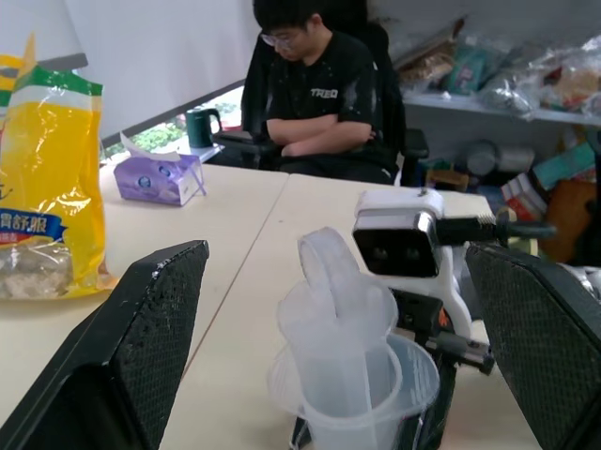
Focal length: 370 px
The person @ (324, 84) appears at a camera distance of 113.5 cm.
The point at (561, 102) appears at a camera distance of 132.2 cm.
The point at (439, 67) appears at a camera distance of 142.5 cm.
